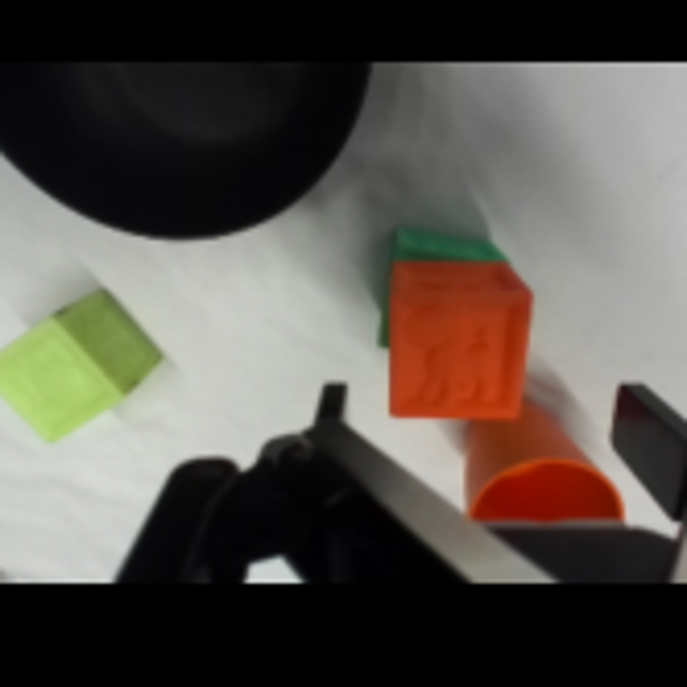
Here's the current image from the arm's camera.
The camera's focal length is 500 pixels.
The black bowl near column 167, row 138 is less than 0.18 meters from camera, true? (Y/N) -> N.
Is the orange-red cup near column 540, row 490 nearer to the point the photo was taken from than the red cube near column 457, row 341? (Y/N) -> N.
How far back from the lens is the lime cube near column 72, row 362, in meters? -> About 0.271 meters.
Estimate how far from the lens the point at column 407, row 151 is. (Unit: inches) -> About 10.5 inches.
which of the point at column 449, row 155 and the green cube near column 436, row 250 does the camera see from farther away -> The point at column 449, row 155.
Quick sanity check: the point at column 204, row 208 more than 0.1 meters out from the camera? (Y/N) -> Y.
